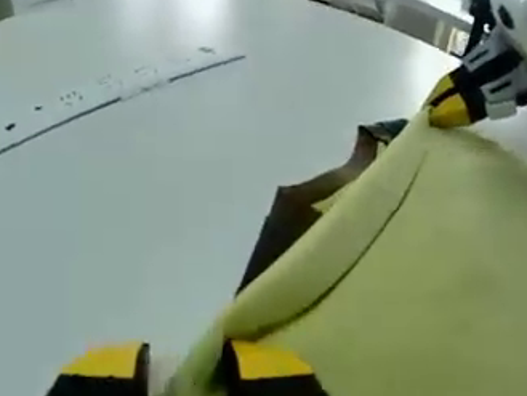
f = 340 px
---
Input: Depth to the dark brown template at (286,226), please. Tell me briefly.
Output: Roughly 7.3 inches from the viewpoint.
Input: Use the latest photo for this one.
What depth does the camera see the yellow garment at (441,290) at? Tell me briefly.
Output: Approximately 6.4 inches.
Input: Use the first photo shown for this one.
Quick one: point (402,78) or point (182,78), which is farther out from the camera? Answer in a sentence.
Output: It's point (402,78).
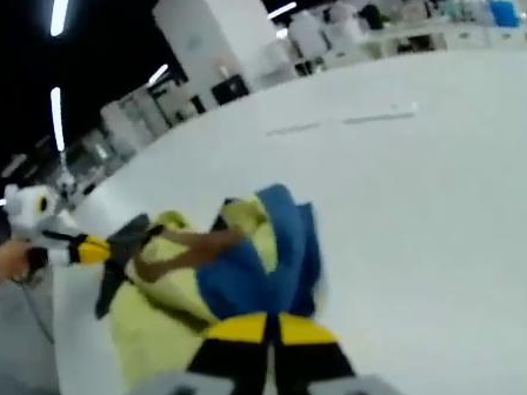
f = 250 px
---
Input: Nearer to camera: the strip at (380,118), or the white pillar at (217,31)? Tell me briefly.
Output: The strip, it seems.
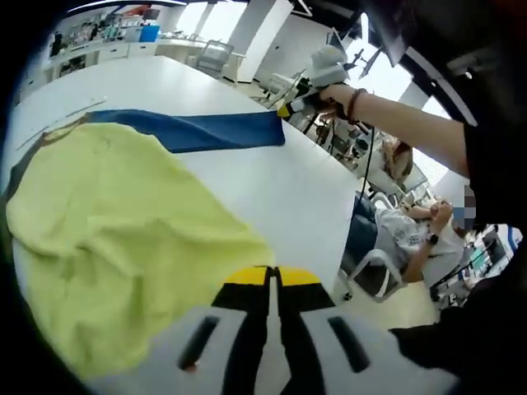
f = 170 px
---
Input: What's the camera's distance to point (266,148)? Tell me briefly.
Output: Somewhere near 13.6 inches.
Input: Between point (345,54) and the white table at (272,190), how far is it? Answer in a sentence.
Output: I'd say 10.6 inches.
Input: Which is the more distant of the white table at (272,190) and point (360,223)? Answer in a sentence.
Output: That's point (360,223).
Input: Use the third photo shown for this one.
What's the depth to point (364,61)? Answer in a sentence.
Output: I'd estimate 42.0 inches.
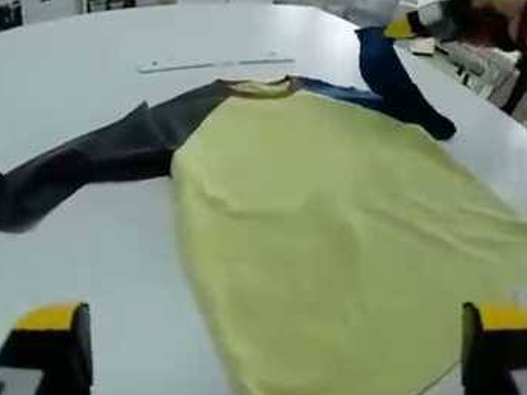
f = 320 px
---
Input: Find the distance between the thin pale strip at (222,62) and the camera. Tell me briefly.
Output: Close to 20.9 inches.
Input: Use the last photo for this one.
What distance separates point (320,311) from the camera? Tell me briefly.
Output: Close to 8.1 inches.
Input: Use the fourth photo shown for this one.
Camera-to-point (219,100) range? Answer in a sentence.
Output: The depth is 16.1 inches.
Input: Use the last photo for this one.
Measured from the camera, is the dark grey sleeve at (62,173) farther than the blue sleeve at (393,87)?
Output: No
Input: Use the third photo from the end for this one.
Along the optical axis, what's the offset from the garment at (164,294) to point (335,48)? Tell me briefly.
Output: Estimated 70.4 inches.
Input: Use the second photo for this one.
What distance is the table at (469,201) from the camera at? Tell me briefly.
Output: Looks like 5.6 inches.
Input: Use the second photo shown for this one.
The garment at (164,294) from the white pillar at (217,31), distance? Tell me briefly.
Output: Estimated: 119.2 inches.
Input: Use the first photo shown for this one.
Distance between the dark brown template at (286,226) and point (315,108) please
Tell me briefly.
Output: Best guess: 5.8 inches.
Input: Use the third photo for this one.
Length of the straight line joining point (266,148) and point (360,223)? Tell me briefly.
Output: About 22.2 inches.
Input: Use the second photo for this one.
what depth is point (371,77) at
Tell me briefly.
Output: 21.8 inches or so.
